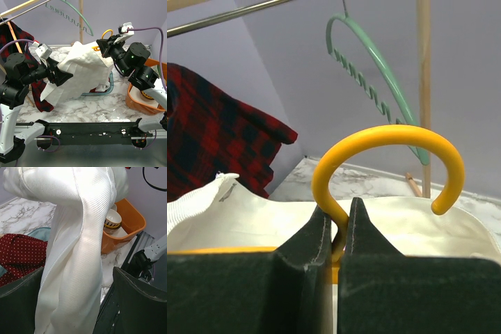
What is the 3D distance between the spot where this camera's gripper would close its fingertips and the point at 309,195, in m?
0.743

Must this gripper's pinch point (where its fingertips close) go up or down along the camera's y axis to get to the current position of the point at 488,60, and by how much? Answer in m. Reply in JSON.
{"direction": "up", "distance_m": 0.228}

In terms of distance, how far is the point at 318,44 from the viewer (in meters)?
0.699

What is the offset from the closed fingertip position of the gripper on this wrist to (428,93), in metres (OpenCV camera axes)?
(0.168, -0.156, 0.338)

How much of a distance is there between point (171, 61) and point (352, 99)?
1.435 ft

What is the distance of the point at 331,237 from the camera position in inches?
3.58

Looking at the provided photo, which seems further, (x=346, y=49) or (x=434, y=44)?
(x=346, y=49)

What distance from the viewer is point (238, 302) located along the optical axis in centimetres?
3.2

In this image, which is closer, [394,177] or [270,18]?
[270,18]

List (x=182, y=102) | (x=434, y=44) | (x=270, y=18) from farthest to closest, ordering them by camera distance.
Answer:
(x=270, y=18), (x=434, y=44), (x=182, y=102)

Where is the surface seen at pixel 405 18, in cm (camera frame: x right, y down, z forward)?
(14.5, -30.0, 54.3)

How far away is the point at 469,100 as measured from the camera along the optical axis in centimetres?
57.7

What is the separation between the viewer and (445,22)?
50.4 centimetres

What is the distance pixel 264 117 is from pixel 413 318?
0.721m

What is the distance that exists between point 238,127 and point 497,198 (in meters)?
0.687

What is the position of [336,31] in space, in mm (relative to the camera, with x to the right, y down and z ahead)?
(6, -322, 647)

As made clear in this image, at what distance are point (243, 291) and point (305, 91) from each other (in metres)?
0.847

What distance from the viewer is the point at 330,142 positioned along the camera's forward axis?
938 mm

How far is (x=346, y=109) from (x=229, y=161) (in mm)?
363

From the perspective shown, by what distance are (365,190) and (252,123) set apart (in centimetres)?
37.9

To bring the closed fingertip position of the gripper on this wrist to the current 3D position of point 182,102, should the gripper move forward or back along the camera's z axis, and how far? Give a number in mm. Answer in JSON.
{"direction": "forward", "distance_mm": 329}

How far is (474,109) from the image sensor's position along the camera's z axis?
23.00 inches

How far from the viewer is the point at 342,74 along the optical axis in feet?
2.373

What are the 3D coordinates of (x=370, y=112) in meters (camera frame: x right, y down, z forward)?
(0.102, -0.152, 0.757)

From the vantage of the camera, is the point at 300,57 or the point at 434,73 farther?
the point at 300,57

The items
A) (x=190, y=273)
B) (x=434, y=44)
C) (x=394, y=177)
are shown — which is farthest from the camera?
(x=394, y=177)

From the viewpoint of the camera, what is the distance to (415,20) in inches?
20.97
